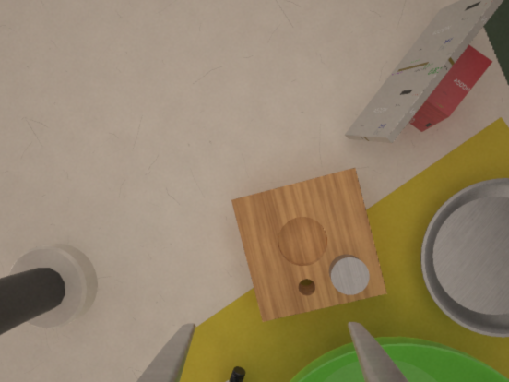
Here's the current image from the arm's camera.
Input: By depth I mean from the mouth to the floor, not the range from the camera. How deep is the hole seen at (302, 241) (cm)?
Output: 1 centimeter
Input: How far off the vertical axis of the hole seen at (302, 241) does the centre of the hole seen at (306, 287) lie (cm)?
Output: 4 centimeters
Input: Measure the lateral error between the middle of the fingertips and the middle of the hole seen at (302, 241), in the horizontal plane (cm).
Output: 3 centimeters
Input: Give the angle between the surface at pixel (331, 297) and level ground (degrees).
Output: 0°
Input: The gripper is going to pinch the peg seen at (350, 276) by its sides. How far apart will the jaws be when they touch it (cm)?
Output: 3 centimeters
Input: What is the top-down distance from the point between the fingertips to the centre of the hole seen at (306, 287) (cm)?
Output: 3 centimeters
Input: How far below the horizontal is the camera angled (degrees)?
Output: 82°
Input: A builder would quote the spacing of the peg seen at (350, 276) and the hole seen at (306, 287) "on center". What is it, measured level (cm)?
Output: 4 centimeters
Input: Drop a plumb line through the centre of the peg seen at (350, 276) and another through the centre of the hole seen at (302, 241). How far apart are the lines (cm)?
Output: 5 centimeters
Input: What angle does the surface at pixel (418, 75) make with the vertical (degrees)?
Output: 24°
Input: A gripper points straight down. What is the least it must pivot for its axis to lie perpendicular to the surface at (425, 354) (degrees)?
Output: 44°
